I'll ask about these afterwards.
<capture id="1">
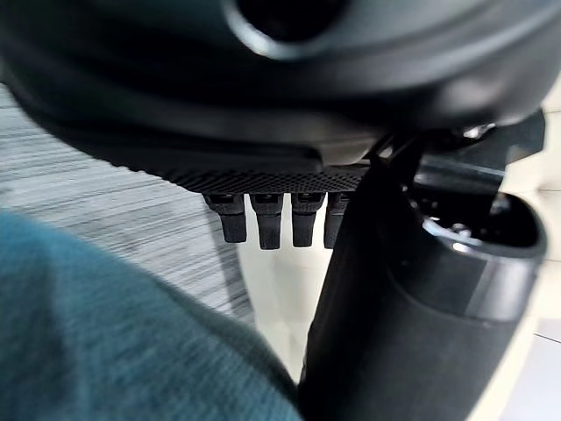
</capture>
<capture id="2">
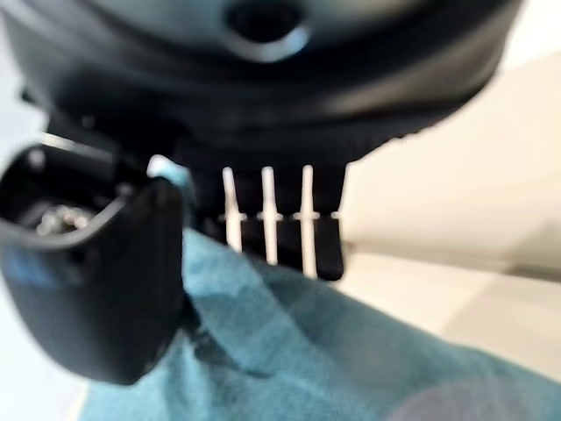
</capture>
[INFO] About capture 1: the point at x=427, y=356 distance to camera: 61 mm.
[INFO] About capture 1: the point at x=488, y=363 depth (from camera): 62 mm.
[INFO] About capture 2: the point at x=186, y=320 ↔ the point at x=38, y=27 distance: 90 mm.
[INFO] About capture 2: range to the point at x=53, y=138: 69 mm.
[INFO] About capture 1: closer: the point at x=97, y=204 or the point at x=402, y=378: The point at x=402, y=378.
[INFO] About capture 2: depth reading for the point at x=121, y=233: 69 mm.
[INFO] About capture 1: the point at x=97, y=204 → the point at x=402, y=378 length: 661 mm.
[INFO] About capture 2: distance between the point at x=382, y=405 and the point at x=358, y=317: 25 mm.
